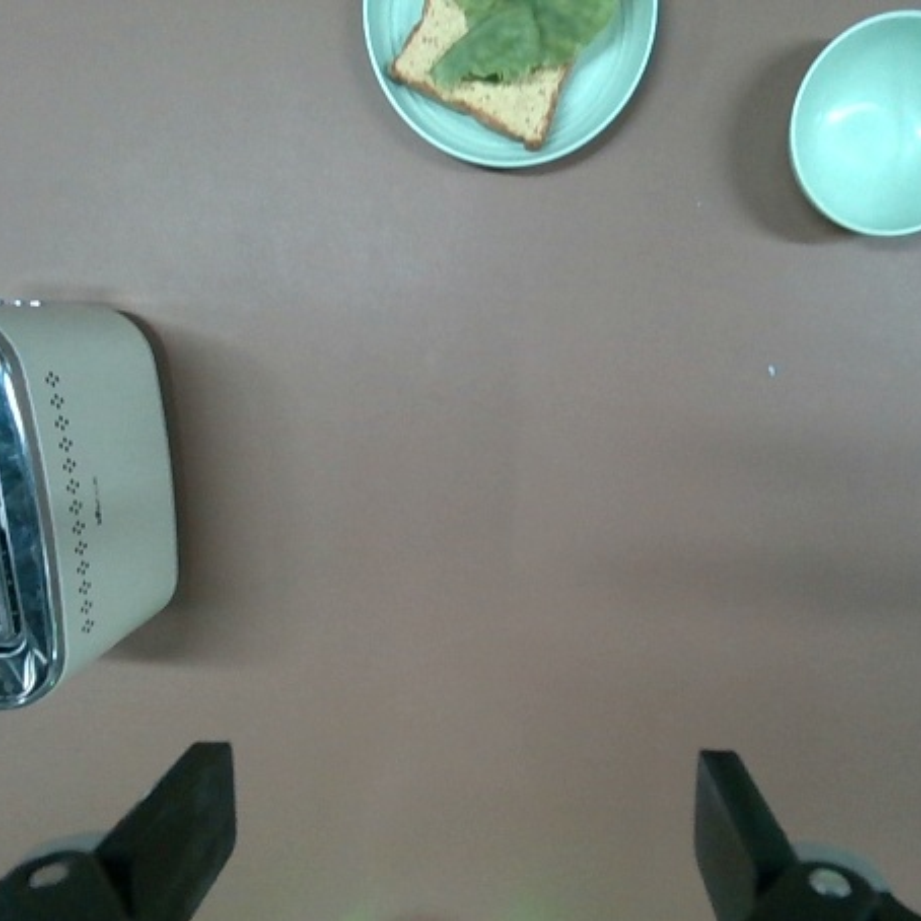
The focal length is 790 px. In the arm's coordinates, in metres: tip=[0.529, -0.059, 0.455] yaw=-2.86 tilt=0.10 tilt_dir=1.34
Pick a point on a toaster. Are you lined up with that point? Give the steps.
Toaster: pixel (15, 420)
Going straight down, the gripper lands at: (531, 472)
Offset right in the picture ≈ -0.287 m
Offset up in the picture ≈ 0.061 m
Picture right, in the arm's axes = (cos(yaw), sin(yaw)) = (cos(-2.86), sin(-2.86)) = (-0.961, -0.278)
Picture up, in the arm's axes = (-sin(yaw), cos(yaw)) = (0.278, -0.961)
Move = offset right · picture right + offset up · picture up = -0.287 · (-0.961, -0.278) + 0.061 · (0.278, -0.961) = (0.293, 0.021) m
Target = tip + move = (0.529, -0.059) + (0.293, 0.021) = (0.822, -0.038) m
Length of the move = √(0.293² + 0.021²) = 0.294 m
Lined up (within 0.02 m)? 0.294 ≥ 0.02, so no
